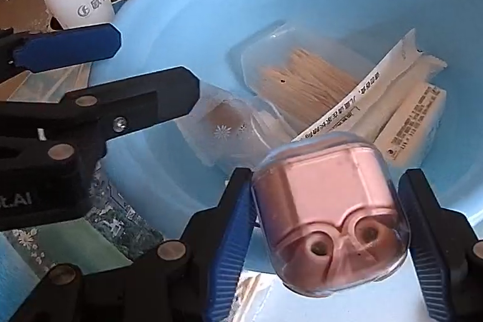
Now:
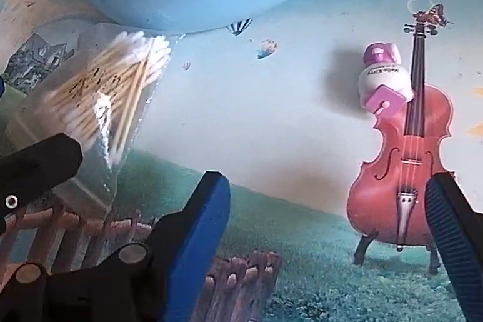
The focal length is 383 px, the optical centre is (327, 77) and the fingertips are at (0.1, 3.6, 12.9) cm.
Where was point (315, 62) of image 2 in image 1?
[409, 286]
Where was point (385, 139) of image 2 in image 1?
out of view
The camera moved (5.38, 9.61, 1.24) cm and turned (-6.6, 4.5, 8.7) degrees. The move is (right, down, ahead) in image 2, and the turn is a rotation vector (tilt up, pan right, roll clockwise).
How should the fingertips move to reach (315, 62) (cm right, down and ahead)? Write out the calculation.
Same point in image 1: (409, 286)
Lens distortion: too large to triangulate
Depth ~ 19.3 cm
Right of the camera = (x - centre x) * depth / focal length = (315 - 327) * 19.3 / 383 = -0.6 cm
Down from the camera = (y - centre y) * depth / focal length = (62 - 77) * 19.3 / 383 = -0.8 cm
From the fingertips = (right, down, depth) - fingertips = (-0.6, -0.8, 19.3) - (0.1, 3.6, 12.9) = (-0.7, -4.4, 6.4) cm
Is that point where the fingertips would close? no
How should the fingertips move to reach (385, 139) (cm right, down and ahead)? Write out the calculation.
Same point in image 1: out of view, so can't triangulate
Depth ~ 16.5 cm
Right of the camera = (x - centre x) * depth / focal length = (385 - 327) * 16.5 / 383 = 2.5 cm
Down from the camera = (y - centre y) * depth / focal length = (139 - 77) * 16.5 / 383 = 2.7 cm
From the fingertips = (right, down, depth) - fingertips = (2.5, 2.7, 16.5) - (0.1, 3.6, 12.9) = (2.4, -0.9, 3.6) cm
Is that point where the fingertips would close? no
